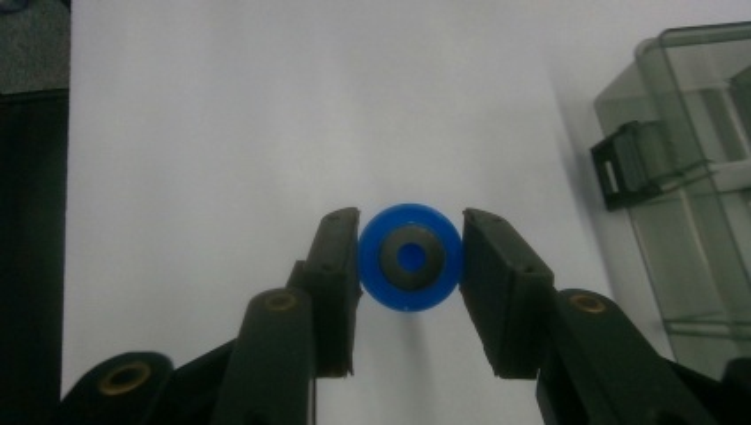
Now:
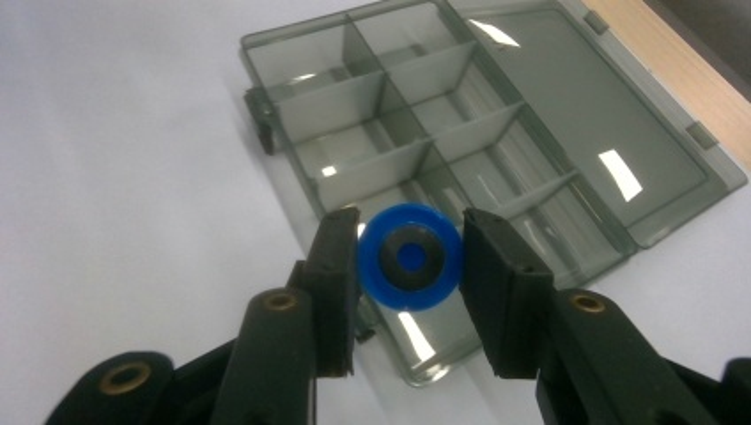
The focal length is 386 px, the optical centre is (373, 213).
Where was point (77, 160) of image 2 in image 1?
[352, 148]
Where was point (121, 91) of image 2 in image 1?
[414, 56]
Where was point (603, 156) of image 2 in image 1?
out of view
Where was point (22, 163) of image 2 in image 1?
[288, 136]
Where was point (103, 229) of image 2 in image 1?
hidden
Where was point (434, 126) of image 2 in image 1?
out of view
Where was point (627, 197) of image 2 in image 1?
out of view
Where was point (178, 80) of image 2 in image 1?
[488, 57]
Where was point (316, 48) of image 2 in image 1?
[728, 61]
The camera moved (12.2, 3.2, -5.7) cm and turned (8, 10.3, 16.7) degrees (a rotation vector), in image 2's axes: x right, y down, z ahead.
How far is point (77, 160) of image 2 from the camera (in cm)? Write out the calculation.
In image 1: (352, 148)
Lens distortion: small
Without the rotation = (352, 148) rotated by (-8, -10.3, -16.7) degrees = (272, 220)
Disparity in x = 272 - 77 = 195 px
Pixels from centre = 272 - 373 = -101 px
Depth = (focal length × move right - pixels from centre × move ahead) / disparity = (386 × 12.2 - (-101) × (-5.7)) / 195 = (4709.2 - 575.7) / 195 = 4133.5 / 195 = 21.2 cm
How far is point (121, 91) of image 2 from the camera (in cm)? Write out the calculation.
In image 1: (414, 56)
Lens distortion: small
Without the rotation = (414, 56) rotated by (-8, -10.3, -16.7) degrees = (308, 119)
Disparity in x = 308 - 121 = 187 px
Pixels from centre = 308 - 373 = -65 px
Depth = (focal length × move right - pixels from centre × move ahead) / disparity = (386 × 12.2 - (-65) × (-5.7)) / 187 = (4709.2 - 370.5) / 187 = 4338.7 / 187 = 23.2 cm
